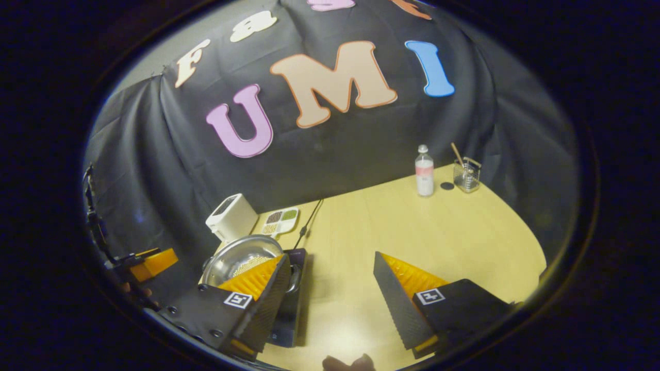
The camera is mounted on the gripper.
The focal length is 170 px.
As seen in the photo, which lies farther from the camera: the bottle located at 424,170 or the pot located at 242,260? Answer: The bottle
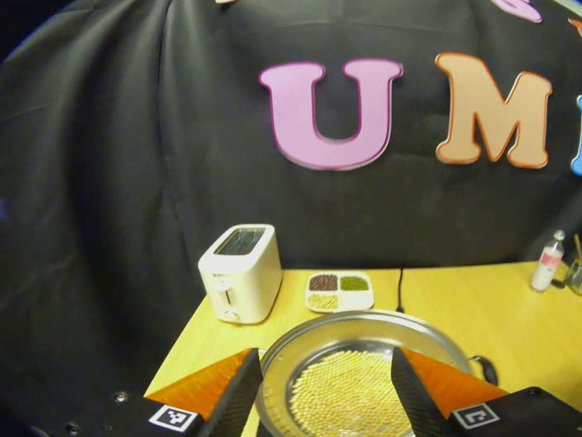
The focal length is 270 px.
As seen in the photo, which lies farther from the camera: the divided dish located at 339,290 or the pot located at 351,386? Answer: The divided dish
